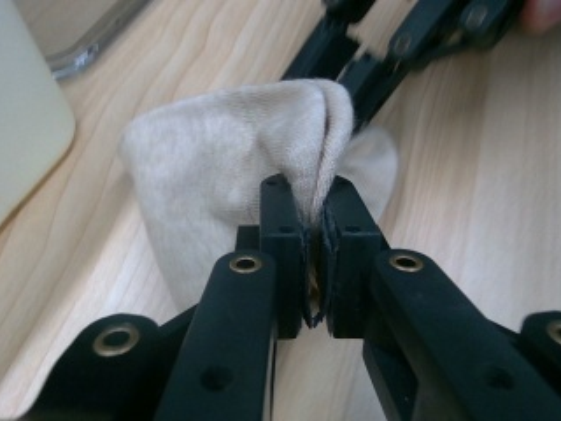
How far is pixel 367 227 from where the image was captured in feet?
0.258

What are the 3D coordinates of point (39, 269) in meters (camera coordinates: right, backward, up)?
(-0.090, -0.141, -0.022)

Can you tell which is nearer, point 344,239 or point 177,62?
point 344,239

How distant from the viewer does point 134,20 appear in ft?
0.722

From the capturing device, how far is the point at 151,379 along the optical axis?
2.15 inches

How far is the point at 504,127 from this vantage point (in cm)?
17.3

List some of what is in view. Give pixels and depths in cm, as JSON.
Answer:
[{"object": "beige sock", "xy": [239, 165], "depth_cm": 10.5}]

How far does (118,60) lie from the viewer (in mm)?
202

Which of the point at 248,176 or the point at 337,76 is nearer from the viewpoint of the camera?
the point at 248,176

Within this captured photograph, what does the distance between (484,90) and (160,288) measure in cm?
17.3

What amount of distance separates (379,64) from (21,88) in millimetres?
129

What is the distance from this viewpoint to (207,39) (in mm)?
210

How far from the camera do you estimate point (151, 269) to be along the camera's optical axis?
14.1 centimetres

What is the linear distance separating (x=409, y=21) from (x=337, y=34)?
28 millimetres

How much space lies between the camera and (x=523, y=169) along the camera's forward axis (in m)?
0.160

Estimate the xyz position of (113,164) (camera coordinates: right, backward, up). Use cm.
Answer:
(-7.4, -16.6, 2.0)

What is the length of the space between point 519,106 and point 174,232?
0.169 meters

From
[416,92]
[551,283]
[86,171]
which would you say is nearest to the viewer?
[551,283]
